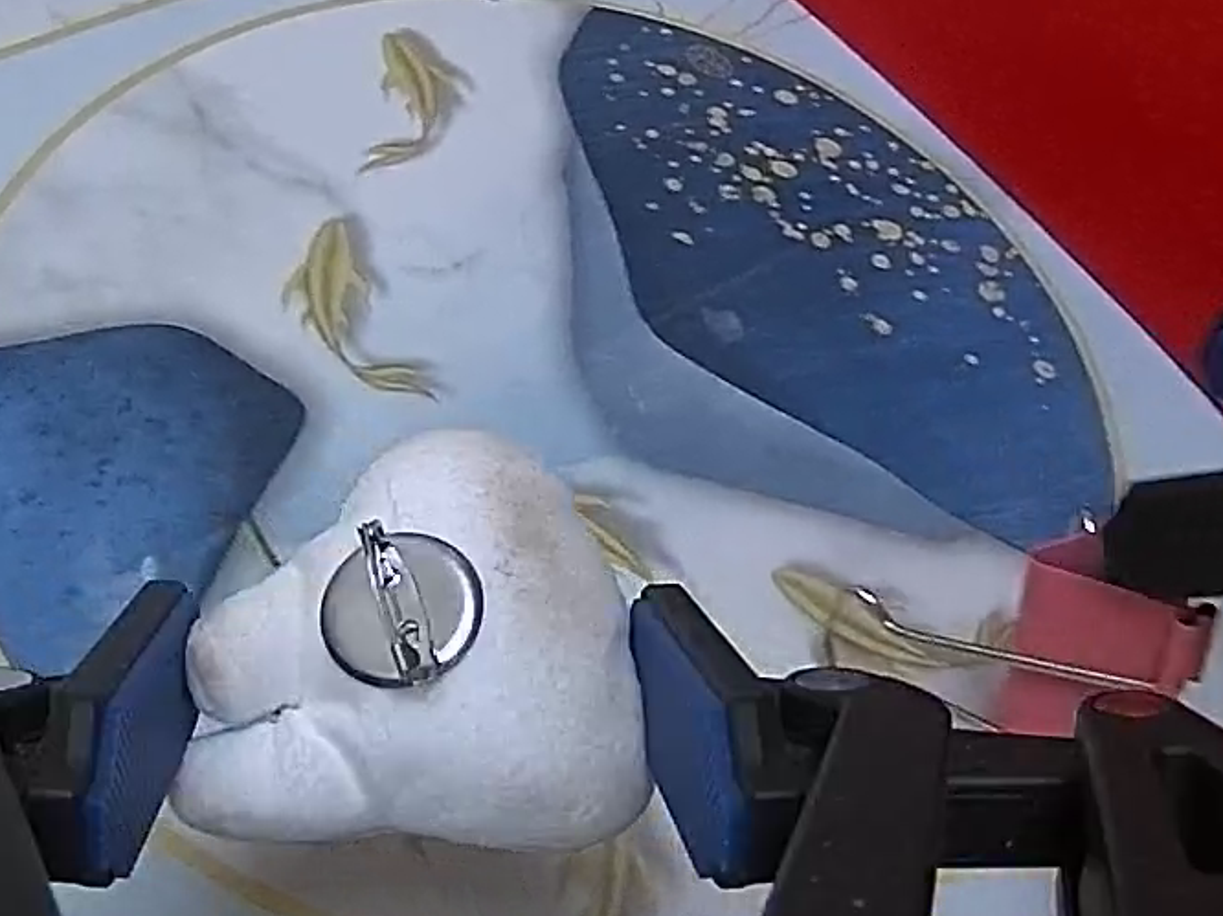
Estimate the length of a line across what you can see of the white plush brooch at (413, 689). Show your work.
Actual span ≈ 4.6 cm
Edges: (409, 832), (422, 434)
Span in pixels = √((422 - 409)² + (832 - 434)²) = 398 px
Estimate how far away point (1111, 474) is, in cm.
26.5
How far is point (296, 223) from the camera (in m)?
0.293
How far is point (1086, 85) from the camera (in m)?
0.292
